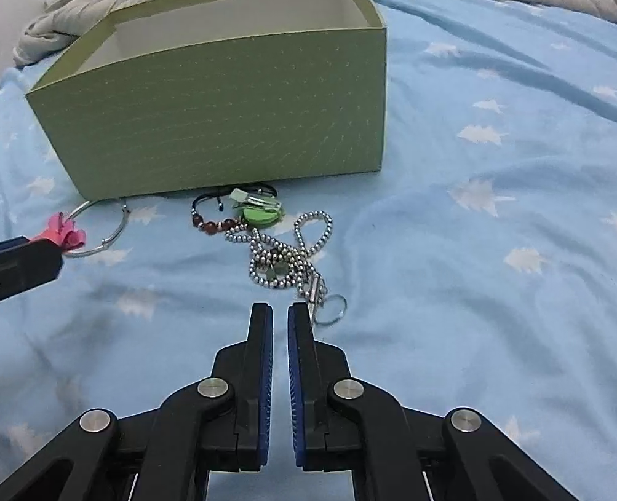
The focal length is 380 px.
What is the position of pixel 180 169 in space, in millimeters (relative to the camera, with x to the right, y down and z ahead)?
(-89, -55, 249)

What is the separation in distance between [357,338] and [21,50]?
34.21 inches

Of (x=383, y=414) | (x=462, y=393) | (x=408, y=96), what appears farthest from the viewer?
(x=408, y=96)

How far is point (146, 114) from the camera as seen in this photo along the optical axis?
211 millimetres

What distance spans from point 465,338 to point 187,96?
0.206m

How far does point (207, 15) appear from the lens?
1.000 feet

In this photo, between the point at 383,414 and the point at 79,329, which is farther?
the point at 79,329

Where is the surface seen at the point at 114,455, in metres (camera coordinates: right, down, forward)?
(-0.038, 0.043, 0.062)

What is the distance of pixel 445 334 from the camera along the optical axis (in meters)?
0.180

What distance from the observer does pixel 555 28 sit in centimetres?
42.4

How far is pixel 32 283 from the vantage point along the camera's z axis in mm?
123

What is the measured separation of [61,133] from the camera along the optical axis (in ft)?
0.696

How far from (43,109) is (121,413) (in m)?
0.198

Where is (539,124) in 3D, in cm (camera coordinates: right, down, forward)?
(21.0, -10.6, 28.0)

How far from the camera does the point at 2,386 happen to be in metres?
0.167

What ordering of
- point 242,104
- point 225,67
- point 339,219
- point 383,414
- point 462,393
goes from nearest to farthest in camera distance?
1. point 383,414
2. point 462,393
3. point 225,67
4. point 242,104
5. point 339,219

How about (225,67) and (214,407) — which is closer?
(214,407)

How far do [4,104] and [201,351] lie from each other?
615 millimetres

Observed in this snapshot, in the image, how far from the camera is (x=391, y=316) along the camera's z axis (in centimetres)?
19.0

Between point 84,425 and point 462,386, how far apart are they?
156 millimetres

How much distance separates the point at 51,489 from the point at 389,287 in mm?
178

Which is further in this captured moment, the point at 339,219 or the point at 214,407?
the point at 339,219

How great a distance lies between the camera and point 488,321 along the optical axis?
181 millimetres
